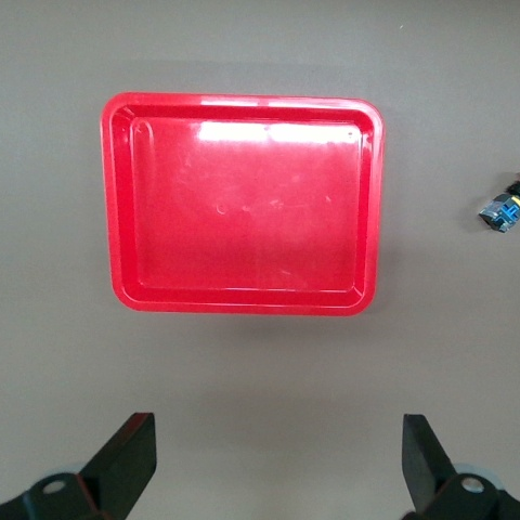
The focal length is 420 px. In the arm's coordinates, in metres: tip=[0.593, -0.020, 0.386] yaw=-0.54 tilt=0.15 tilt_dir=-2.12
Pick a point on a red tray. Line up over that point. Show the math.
Red tray: at (244, 197)
Spot straight below the gripper: (298, 241)
Offset right in the picture ≈ -0.067 m
Offset up in the picture ≈ 0.058 m
Picture right, in the arm's axes = (cos(yaw), sin(yaw)) = (cos(-0.54), sin(-0.54)) = (0.858, -0.514)
Picture up, in the arm's axes = (-sin(yaw), cos(yaw)) = (0.514, 0.858)
Move = offset right * picture right + offset up * picture up = -0.067 * (0.858, -0.514) + 0.058 * (0.514, 0.858) = (-0.028, 0.084) m
Goal = tip + move = (0.593, -0.020) + (-0.028, 0.084) = (0.565, 0.064) m
Length of the move = sqrt((-0.028)^2 + 0.084^2) = 0.089 m
Lined up to begin with (within 0.02 m)? 0.089 >= 0.02, so no
